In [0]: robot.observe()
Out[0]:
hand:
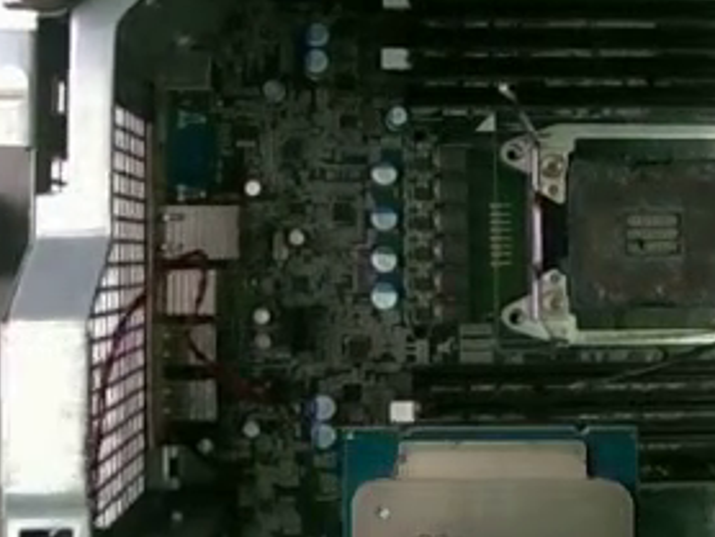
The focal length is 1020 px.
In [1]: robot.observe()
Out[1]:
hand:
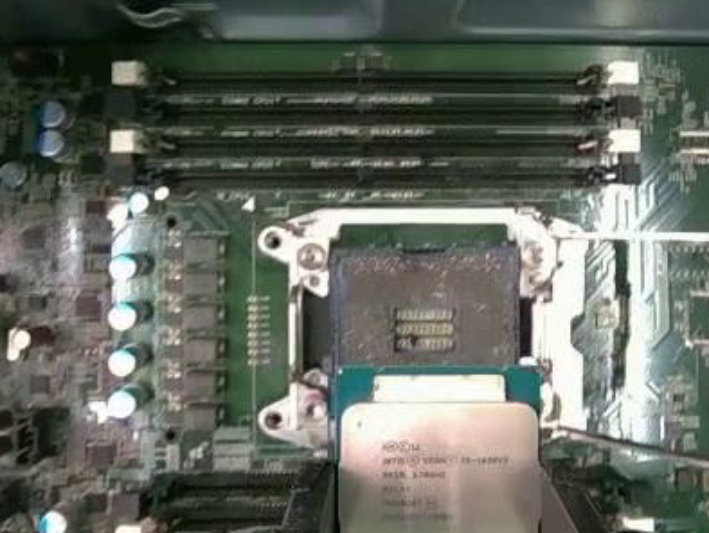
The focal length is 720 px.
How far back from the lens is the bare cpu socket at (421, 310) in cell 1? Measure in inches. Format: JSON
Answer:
{"answer_in": 9}
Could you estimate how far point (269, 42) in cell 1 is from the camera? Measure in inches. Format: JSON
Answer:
{"answer_in": 9}
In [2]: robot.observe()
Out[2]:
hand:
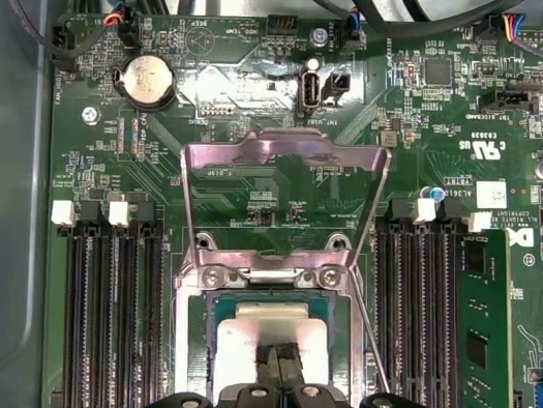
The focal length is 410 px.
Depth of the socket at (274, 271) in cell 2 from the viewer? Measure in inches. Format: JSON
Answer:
{"answer_in": 6}
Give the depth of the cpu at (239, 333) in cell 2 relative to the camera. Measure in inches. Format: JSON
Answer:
{"answer_in": 6}
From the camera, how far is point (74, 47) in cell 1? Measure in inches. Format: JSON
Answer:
{"answer_in": 9}
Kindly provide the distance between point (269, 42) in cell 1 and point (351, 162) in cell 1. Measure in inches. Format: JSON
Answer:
{"answer_in": 2}
